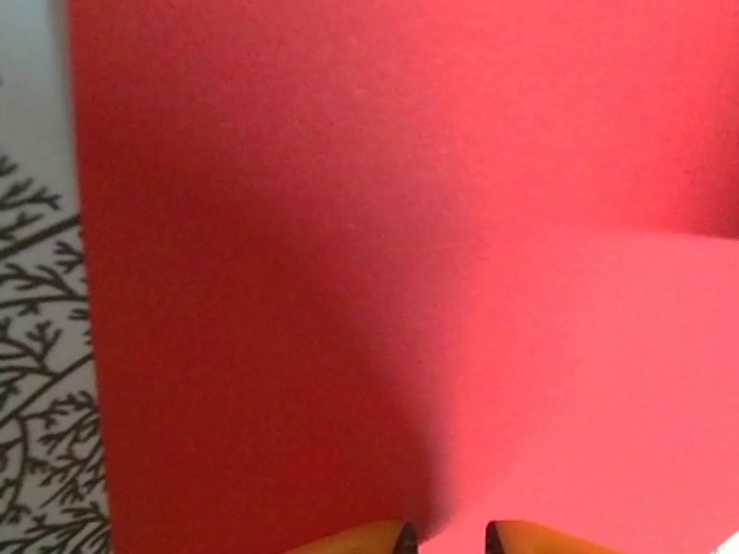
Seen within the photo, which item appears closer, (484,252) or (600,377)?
(484,252)

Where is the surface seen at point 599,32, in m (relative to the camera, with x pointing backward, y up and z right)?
(-0.078, 0.028, 0.027)

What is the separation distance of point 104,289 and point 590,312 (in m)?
0.066

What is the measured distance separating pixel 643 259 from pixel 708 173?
0.016 meters

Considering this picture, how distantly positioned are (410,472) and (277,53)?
55 millimetres

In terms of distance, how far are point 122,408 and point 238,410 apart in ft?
0.037

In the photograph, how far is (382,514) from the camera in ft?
0.292

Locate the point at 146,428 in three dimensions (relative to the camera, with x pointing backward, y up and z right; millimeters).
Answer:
(-66, -14, -21)

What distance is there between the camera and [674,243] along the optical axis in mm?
102

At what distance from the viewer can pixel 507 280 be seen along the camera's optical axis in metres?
0.086

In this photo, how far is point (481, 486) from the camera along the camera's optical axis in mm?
98

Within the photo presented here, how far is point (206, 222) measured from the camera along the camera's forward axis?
6.3 cm

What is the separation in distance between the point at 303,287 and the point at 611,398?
64 millimetres

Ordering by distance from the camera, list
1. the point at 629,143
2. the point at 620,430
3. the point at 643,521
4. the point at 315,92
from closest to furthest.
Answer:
the point at 315,92 < the point at 629,143 < the point at 620,430 < the point at 643,521

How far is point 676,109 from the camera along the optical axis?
90 mm

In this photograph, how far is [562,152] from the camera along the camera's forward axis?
82mm

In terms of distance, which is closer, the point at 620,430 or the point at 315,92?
the point at 315,92

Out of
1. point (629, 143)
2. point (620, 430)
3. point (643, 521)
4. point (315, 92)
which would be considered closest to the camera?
point (315, 92)

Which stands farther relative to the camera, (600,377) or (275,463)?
(600,377)

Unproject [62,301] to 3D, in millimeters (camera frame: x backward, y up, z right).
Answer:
(-58, -2, -25)

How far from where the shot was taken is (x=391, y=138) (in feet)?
0.228

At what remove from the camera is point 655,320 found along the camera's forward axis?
10.9cm
